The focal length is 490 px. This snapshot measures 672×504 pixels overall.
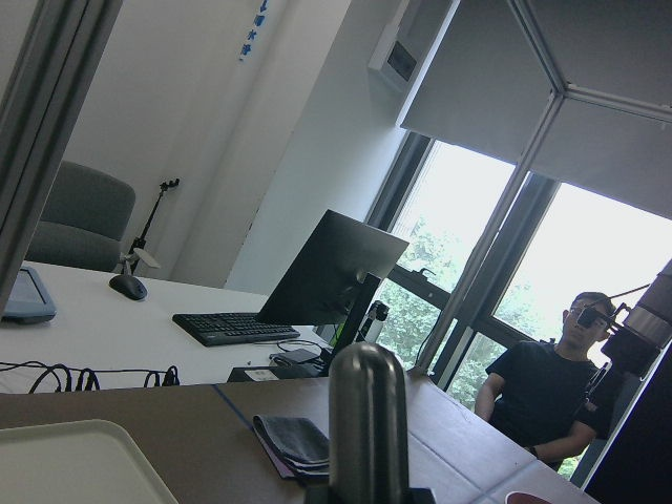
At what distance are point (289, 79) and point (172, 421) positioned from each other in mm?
2066

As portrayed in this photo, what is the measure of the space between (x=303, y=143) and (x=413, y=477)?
6.281 ft

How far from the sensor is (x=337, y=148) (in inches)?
106.37

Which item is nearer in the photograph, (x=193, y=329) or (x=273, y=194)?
(x=193, y=329)

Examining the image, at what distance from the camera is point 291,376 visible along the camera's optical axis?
45.35 inches

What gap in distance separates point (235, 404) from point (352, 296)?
0.653 m

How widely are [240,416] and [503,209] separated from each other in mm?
959

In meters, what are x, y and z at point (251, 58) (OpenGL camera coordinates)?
(-0.431, 0.998, -2.479)

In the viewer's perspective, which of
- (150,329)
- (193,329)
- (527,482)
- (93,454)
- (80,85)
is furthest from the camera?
(193,329)

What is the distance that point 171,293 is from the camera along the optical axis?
1.490 m

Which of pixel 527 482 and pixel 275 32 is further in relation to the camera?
pixel 275 32

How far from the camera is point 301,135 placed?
2462 mm

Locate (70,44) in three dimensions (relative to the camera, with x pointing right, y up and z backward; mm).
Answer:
(-259, 205, -474)

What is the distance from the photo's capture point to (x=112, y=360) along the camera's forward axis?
98.1 centimetres

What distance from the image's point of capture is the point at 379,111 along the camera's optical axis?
111.51 inches

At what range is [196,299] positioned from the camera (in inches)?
60.53

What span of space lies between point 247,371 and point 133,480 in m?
0.487

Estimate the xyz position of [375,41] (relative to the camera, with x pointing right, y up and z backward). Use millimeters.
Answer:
(202, 1112, -2543)

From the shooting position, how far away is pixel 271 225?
101.90 inches

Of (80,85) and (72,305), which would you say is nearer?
(80,85)

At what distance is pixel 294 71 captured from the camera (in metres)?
2.427

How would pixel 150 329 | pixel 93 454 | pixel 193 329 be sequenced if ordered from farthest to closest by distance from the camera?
pixel 193 329 → pixel 150 329 → pixel 93 454

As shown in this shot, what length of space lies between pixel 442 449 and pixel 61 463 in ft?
2.484
